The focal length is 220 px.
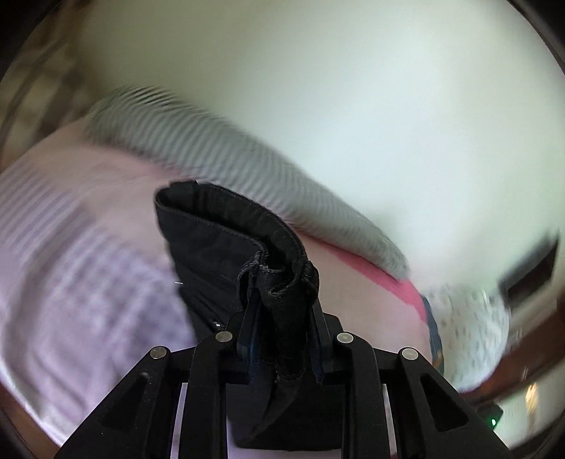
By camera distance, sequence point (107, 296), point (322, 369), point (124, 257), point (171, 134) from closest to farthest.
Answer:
point (322, 369)
point (107, 296)
point (124, 257)
point (171, 134)

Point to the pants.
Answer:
[219,233]

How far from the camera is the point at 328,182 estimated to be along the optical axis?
596 mm

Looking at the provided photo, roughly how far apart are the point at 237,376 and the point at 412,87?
65.2 centimetres

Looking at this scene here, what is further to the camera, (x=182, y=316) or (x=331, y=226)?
(x=331, y=226)

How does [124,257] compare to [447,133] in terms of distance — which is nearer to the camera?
[124,257]

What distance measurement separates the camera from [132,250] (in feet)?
0.838

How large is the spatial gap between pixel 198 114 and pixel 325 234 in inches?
15.88

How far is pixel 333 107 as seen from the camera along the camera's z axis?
458 millimetres

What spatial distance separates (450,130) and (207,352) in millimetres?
734

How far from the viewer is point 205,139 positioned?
36.2 cm

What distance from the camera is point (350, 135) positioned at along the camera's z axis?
0.504m

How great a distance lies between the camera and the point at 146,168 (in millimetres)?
344

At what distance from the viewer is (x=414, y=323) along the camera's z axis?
0.582m

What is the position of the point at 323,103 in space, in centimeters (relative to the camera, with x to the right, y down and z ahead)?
(10.0, -33.6, 45.3)

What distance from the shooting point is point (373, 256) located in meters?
0.585

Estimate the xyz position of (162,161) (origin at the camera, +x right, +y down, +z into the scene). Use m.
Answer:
(-0.237, -0.154, 0.359)

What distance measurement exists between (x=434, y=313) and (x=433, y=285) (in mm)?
172
